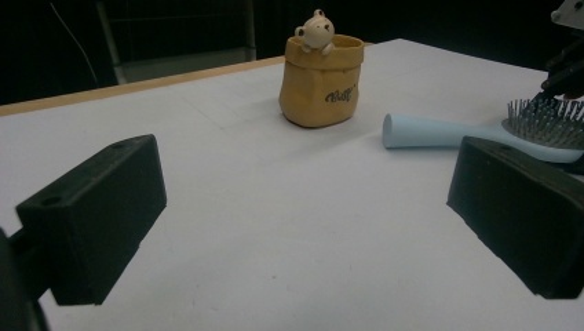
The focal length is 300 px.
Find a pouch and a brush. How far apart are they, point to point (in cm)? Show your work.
Pouch: at (320, 86), depth: about 27.9 cm
Brush: at (441, 130), depth: about 27.1 cm
Difference in the image plane: about 11.7 cm
Depth difference = 27.9 - 27.1 = 0.8 cm
Straight-line distance = sqrt(difference in the image plane^2 + depth difference^2) = sqrt(11.7^2 + 0.8^2) = 11.7 cm
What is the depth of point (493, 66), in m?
0.510
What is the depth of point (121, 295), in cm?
14.9
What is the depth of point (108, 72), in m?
1.439
